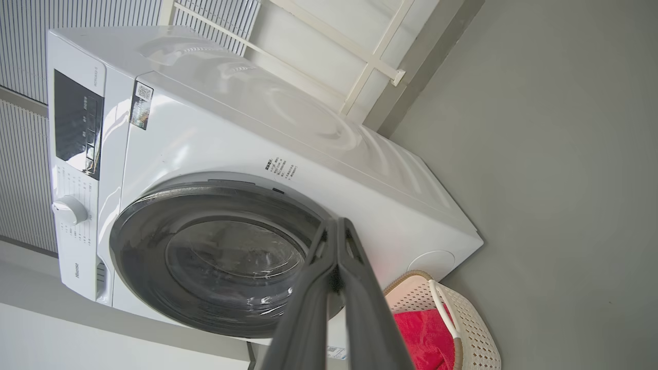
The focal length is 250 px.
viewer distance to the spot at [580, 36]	56 cm
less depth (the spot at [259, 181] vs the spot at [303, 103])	the spot at [259, 181]
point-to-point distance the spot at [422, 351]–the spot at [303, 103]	63 cm
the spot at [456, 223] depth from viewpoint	55 cm
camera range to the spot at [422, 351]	50 cm
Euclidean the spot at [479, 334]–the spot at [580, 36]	73 cm
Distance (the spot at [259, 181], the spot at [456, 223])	43 cm
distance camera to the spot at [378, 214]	48 cm
